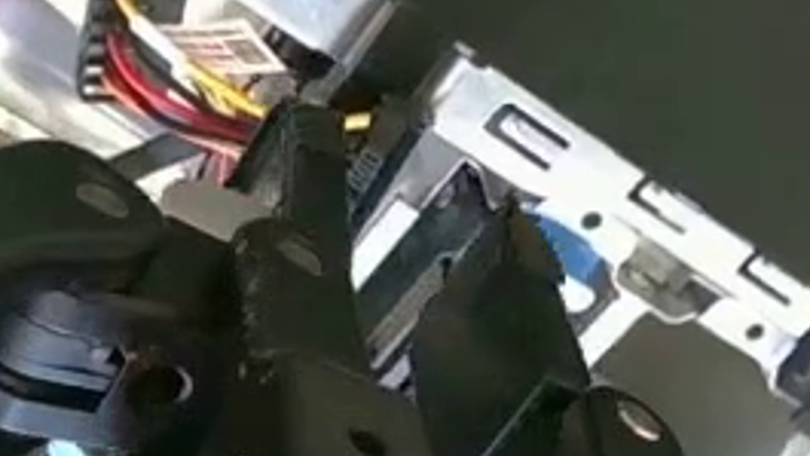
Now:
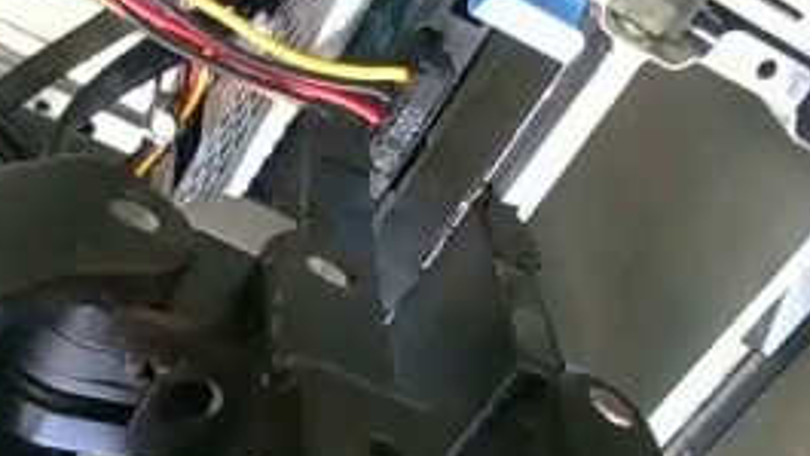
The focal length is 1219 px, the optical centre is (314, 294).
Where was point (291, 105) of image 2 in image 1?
hidden
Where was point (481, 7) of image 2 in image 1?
hidden
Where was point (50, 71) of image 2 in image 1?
hidden
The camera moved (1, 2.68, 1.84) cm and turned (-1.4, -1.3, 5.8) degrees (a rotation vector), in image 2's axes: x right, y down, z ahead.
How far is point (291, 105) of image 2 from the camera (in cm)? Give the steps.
Match in image 1: hidden, so can't triangulate
Depth by eye ≈ 19.0 cm
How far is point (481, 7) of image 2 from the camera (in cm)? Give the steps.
Match in image 1: hidden, so can't triangulate
Depth by eye ≈ 16.8 cm
